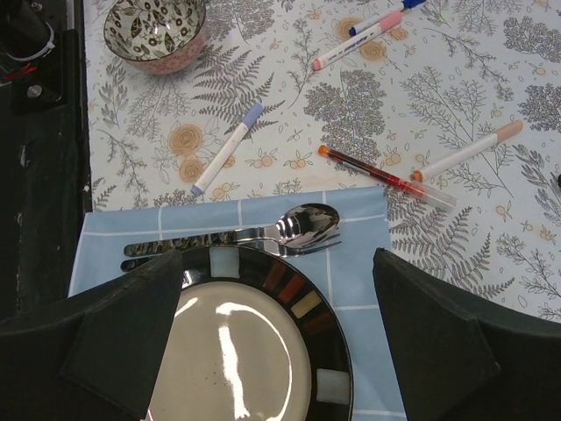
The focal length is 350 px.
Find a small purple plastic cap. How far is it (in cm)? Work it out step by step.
Pixel: (254, 113)
Edges: (245, 124), (261, 104)
Apparent size = √((261 - 245)² + (124 - 104)²) = 26 px
Actual size ≈ 2.9 cm
Distance = focal length × actual size / apparent size = 350 × 2.9 / 26 = 39.0 cm
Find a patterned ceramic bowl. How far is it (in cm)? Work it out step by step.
Pixel: (156, 35)
Edges: (104, 37), (204, 37)
Apparent size = 204 - 104 = 100 px
Actual size ≈ 11.3 cm
Distance = focal length × actual size / apparent size = 350 × 11.3 / 100 = 39.6 cm
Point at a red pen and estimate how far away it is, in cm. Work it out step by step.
Pixel: (431, 196)
Edges: (319, 148), (454, 206)
Apparent size = √((454 - 319)² + (206 - 148)²) = 147 px
Actual size ≈ 14.1 cm
Distance = focal length × actual size / apparent size = 350 × 14.1 / 147 = 33.6 cm
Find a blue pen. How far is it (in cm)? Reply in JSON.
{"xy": [369, 22], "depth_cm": 40.2}
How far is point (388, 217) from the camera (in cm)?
32.9
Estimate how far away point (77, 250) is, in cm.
33.8
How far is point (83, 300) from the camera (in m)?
0.090
